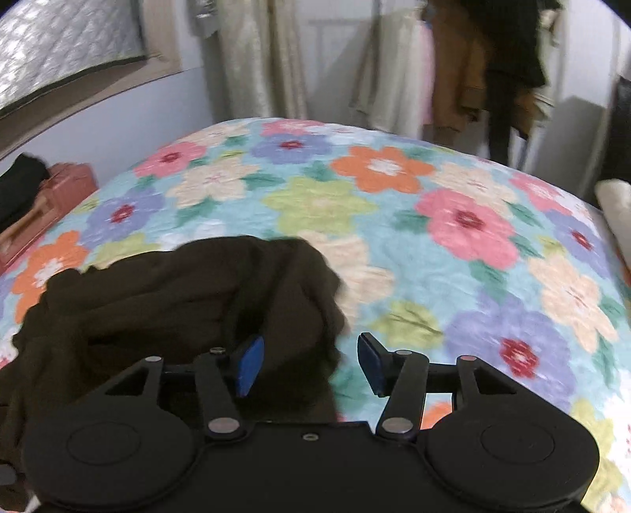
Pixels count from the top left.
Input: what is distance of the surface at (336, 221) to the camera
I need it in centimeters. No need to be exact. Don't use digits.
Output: Thirty-seven centimetres
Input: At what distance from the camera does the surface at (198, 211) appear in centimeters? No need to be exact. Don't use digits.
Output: Forty centimetres
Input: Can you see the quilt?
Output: Yes
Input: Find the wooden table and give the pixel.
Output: Not in the image
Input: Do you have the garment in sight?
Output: Yes
